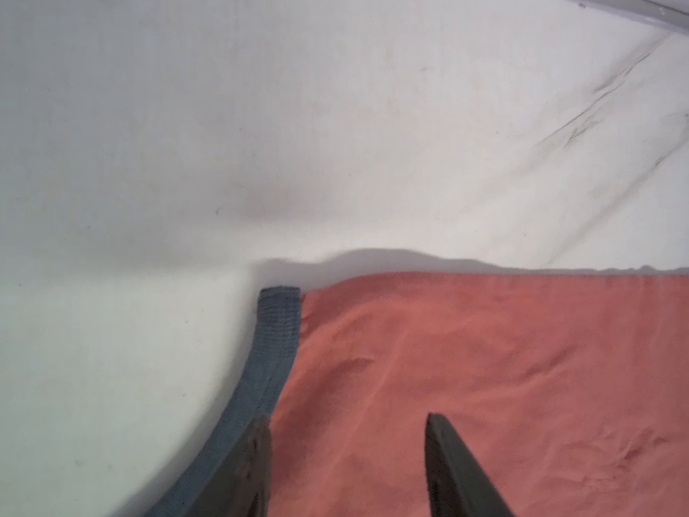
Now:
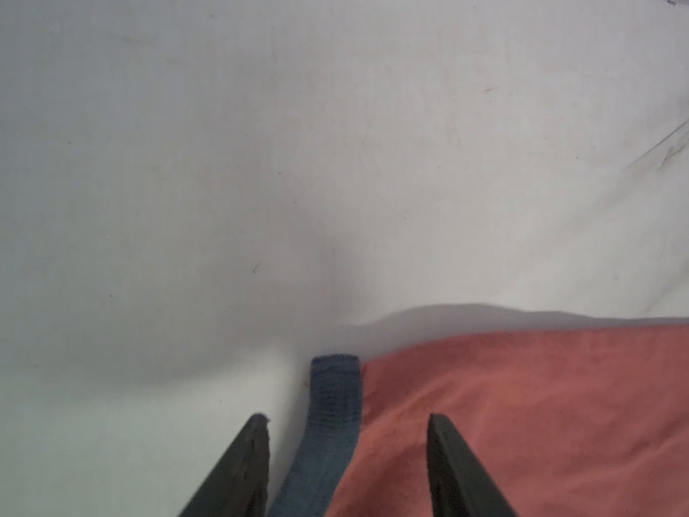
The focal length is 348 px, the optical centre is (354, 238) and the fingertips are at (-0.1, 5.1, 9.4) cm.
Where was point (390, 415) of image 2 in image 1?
[325, 334]
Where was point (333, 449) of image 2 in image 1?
[276, 358]
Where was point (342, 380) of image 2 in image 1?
[284, 303]
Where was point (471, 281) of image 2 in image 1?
[402, 230]
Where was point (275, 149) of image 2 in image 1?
[237, 107]
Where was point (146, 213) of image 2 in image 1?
[120, 156]
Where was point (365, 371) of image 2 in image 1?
[304, 298]
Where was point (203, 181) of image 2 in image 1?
[172, 131]
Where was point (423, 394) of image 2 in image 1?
[353, 317]
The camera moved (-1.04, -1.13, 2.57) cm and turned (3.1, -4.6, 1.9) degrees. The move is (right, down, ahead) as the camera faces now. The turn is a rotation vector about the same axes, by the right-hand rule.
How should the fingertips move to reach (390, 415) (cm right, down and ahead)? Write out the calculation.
Match in image 1: (325, 334)
Lens distortion: small
Corrected for the turn = (325, 334) rotated by (-3.1, 4.6, -1.9) degrees = (356, 355)
Disparity in y = 355 - 415 = -60 px
Pixels from centre = 355 - 238 = 117 px
Depth = (focal length · move down - pixels from centre · move ahead) / disparity = (348 · (-1.13) - 117 · 2.57) / (-60) = (-393.24 - 300.69) / (-60) = -693.93 / (-60) = 11.6 cm
Right of the camera ≈ 1.2 cm
Down from the camera ≈ 5.5 cm
From the fingertips = (right, down, depth) - fingertips = (1.2, 5.5, 11.6) - (-0.1, 5.1, 9.4) = (1.3, 0.4, 2.2) cm
Between the fingers? no
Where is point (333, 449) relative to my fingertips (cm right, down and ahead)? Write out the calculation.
Match in image 1: (276, 358)
Lens distortion: small
Corrected for the turn = (276, 358) rotated by (-3.1, 4.6, -1.9) degrees = (308, 380)
Disparity in y = 380 - 449 = -69 px
Pixels from centre = 380 - 238 = 142 px
Depth = (focal length · move down - pixels from centre · move ahead) / disparity = (348 · (-1.13) - 142 · 2.57) / (-69) = (-393.24 - 364.94) / (-69) = -758.18 / (-69) = 11.0 cm
Right of the camera ≈ -0.7 cm
Down from the camera ≈ 6.2 cm
From the fingertips = (right, down, depth) - fingertips = (-0.7, 6.2, 11.0) - (-0.1, 5.1, 9.4) = (-0.6, 1.1, 1.6) cm
Between the fingers? maybe
